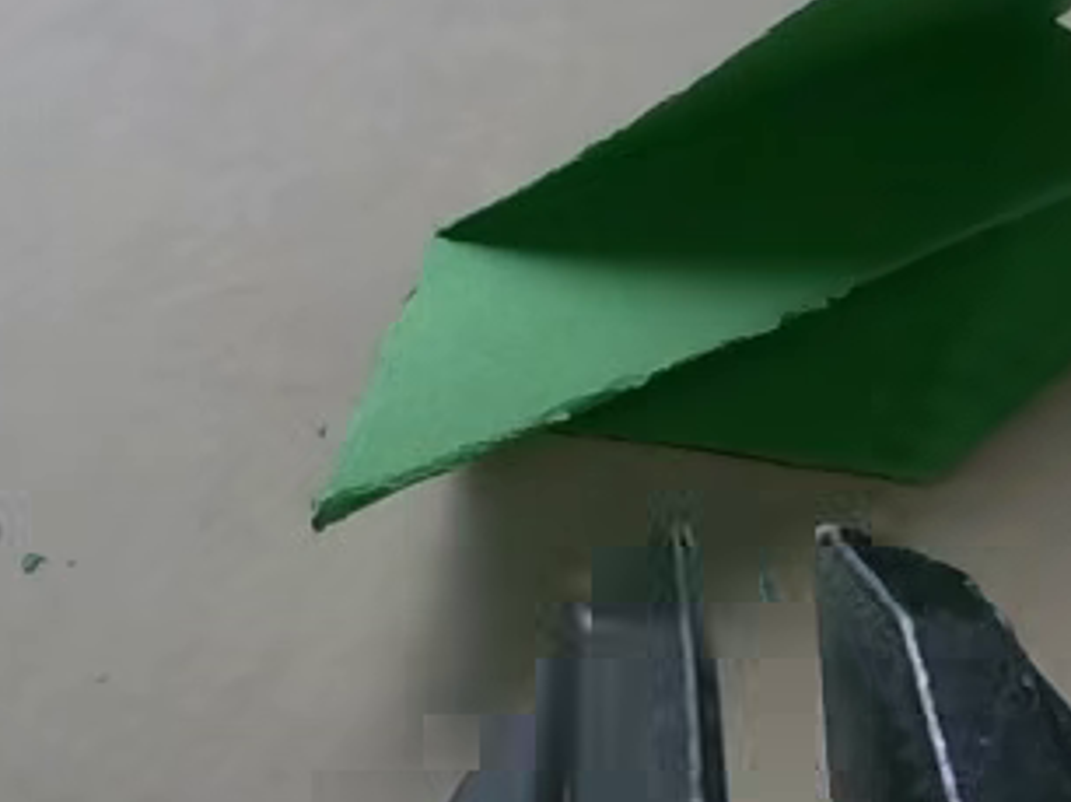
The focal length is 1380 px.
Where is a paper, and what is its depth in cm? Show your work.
Position in the image: (824, 267)
Endpoints: (692, 86), (934, 475)
Span in pixels = √((934 - 692)² + (475 - 86)²) = 458 px
True span ≈ 6.0 cm
Distance = focal length · true span / span in pixels = 1380 · 6.0 / 458 = 18.1 cm
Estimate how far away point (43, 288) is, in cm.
17.3
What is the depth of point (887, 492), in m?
0.18
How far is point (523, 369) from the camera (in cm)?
15.1
